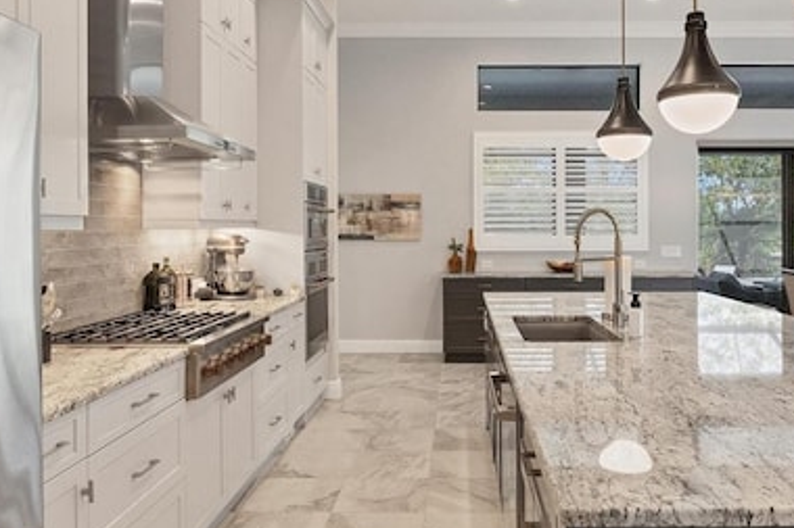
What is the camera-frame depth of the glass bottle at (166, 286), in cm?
350.6
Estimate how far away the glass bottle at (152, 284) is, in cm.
344.7
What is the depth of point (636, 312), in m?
2.990
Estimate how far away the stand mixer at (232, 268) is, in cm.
412.9
